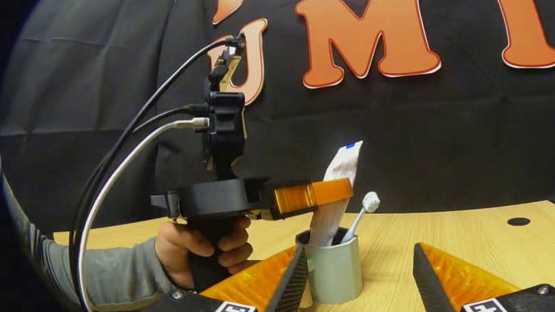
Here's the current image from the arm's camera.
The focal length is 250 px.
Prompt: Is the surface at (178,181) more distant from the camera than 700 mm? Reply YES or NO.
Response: YES.

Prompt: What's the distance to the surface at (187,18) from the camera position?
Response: Around 909 mm.

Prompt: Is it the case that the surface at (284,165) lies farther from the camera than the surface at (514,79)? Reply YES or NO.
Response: YES.

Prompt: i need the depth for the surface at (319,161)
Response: Around 703 mm.

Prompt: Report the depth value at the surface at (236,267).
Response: Around 222 mm.

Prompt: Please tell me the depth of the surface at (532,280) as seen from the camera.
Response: Around 143 mm.

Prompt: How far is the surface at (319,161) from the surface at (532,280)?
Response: Around 615 mm.

